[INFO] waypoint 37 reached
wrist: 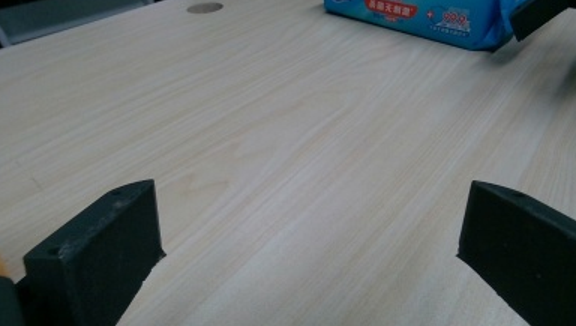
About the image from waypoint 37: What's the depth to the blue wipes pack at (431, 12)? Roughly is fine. 32 centimeters
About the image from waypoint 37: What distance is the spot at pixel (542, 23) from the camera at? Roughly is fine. 26 centimeters
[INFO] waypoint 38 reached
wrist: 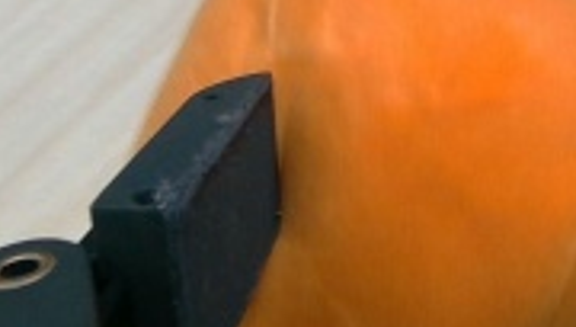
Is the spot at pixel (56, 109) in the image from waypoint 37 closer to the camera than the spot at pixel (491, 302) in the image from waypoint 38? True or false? False
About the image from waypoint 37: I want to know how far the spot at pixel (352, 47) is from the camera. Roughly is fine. 33 centimeters
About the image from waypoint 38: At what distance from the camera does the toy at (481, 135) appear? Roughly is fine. 8 centimeters
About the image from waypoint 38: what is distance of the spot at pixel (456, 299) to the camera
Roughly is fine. 8 centimeters
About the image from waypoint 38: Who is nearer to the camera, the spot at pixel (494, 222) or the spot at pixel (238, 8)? The spot at pixel (494, 222)
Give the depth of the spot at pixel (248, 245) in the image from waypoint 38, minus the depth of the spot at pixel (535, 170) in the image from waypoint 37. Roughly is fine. -11 centimeters
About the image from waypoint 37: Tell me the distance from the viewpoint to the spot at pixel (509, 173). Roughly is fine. 19 centimeters
